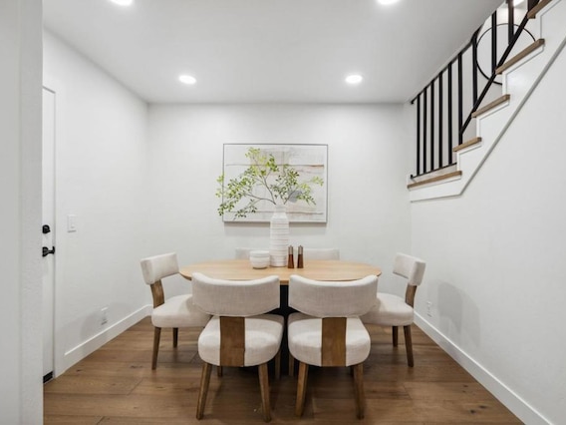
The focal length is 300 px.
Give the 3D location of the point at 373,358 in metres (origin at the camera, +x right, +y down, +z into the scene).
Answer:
(0.75, 1.20, 2.42)

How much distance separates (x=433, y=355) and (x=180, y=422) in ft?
6.55

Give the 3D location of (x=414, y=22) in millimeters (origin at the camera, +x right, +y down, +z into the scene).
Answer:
(901, -1302, 2003)

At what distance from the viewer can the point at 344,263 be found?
259 centimetres

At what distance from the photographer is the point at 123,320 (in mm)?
3063

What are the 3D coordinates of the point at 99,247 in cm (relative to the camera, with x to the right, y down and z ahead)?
(-165, 32, 272)

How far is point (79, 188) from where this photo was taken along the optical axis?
2498 millimetres

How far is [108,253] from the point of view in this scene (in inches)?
112

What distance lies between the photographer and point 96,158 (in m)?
2.70

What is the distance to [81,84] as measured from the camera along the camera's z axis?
252cm

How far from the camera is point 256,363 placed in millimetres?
1646

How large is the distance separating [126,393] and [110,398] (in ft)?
0.29

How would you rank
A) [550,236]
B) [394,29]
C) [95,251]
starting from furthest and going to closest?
[95,251]
[394,29]
[550,236]

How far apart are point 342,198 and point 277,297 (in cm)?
207

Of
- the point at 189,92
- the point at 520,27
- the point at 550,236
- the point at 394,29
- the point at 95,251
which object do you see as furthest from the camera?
the point at 189,92

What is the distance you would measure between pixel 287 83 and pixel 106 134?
1.80 meters

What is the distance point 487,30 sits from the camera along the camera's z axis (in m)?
2.24

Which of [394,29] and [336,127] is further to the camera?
[336,127]

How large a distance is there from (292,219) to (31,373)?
8.94 ft

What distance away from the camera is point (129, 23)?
210cm

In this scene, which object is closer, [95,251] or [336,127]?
[95,251]

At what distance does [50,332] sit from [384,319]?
2434mm

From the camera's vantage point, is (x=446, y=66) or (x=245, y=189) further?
(x=245, y=189)
